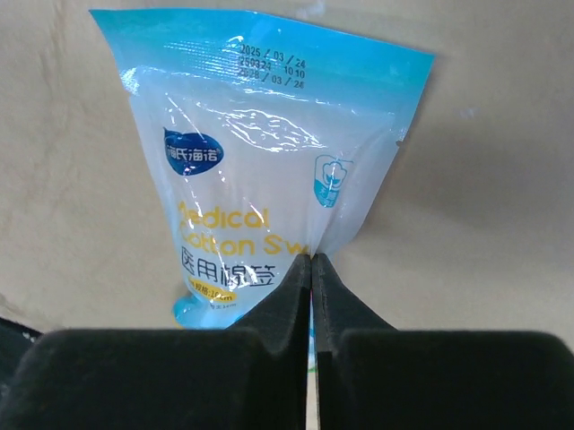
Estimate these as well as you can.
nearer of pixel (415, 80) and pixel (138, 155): Pixel (415, 80).
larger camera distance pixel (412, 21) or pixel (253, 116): Pixel (253, 116).
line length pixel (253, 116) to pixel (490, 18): 7.4 centimetres.
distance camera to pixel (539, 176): 12.3 centimetres.
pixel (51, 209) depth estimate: 18.5 centimetres.
